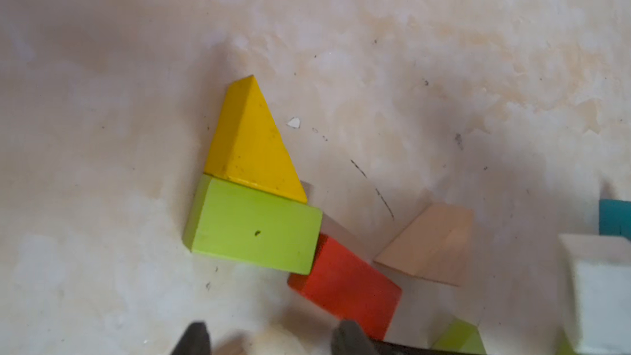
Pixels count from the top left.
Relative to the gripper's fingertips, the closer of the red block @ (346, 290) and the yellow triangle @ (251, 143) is the yellow triangle.
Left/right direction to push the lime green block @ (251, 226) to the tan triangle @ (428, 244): right.
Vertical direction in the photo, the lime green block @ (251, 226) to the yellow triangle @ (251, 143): up.
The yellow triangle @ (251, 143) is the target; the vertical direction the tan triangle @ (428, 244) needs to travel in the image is up.
